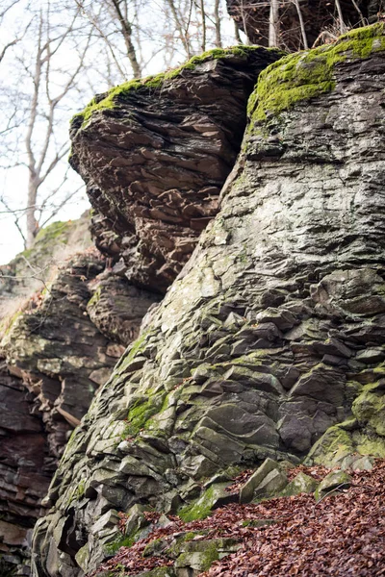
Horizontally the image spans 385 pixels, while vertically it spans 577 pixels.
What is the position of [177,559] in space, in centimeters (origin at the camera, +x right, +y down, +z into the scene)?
(-20, 372, 837)

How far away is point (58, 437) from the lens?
58.4 ft

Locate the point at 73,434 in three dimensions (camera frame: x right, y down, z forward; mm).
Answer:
(-2719, 3336, 13953)

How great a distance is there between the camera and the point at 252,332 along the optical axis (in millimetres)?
11914

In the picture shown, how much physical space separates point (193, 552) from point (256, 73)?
11956 mm

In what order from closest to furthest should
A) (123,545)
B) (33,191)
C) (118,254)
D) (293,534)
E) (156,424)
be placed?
(293,534) < (123,545) < (156,424) < (118,254) < (33,191)

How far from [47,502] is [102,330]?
622 centimetres

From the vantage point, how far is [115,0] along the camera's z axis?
19844 millimetres

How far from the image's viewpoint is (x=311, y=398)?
11.2 metres

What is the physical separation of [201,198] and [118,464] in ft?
25.1

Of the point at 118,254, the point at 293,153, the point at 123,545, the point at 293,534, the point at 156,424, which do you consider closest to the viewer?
the point at 293,534

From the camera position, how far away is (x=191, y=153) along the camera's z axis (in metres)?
15.8

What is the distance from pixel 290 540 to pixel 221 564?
93cm

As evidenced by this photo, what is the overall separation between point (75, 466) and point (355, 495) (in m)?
6.30

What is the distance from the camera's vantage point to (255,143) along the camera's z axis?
1406 cm

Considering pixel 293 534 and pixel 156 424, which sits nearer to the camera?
pixel 293 534

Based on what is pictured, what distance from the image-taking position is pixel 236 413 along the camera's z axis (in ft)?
36.2

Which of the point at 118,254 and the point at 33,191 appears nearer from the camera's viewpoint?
the point at 118,254

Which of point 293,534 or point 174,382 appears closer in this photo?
point 293,534

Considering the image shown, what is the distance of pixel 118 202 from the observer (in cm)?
1716

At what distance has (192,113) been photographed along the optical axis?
626 inches

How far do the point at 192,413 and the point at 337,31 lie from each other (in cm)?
1123

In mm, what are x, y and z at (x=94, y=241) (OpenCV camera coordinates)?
(-3126, -1494, 19516)
